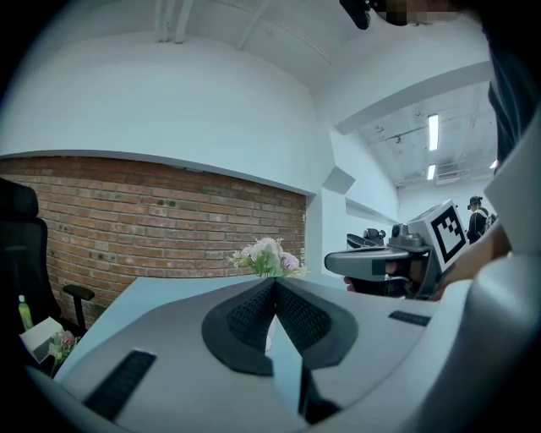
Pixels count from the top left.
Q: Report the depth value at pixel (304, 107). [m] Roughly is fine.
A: Somewhere near 1.21 m.
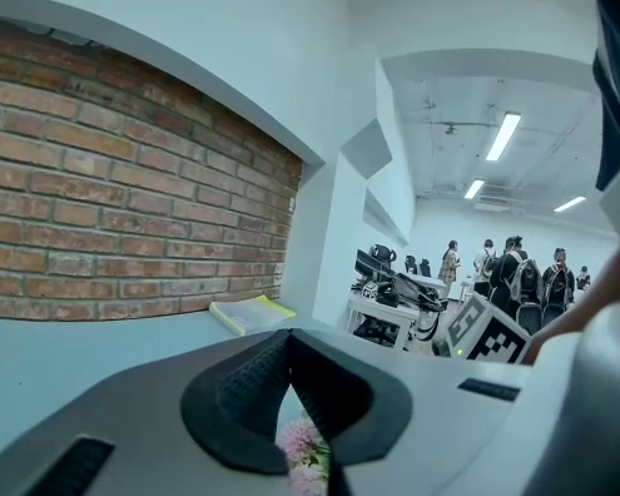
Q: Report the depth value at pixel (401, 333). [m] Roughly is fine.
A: Somewhere near 0.99 m.
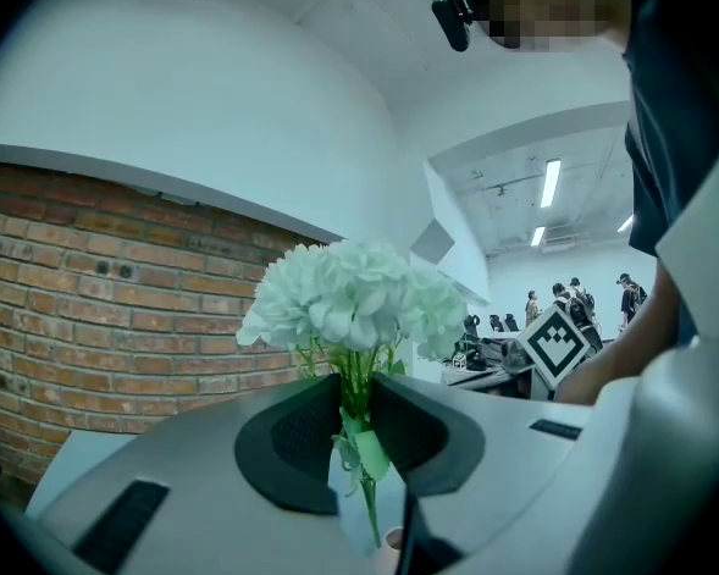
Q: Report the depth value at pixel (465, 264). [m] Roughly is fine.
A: Somewhere near 2.28 m.
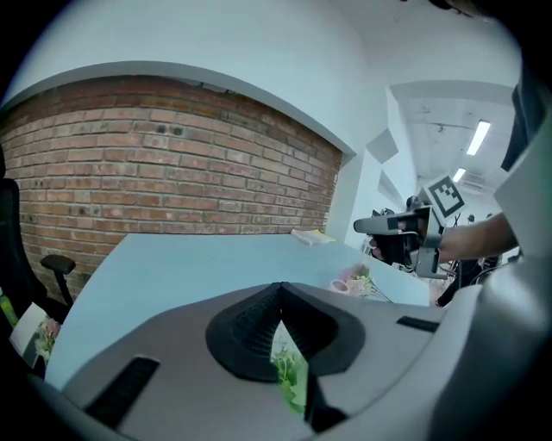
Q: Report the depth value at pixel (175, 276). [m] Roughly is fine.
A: Somewhere near 0.28 m.
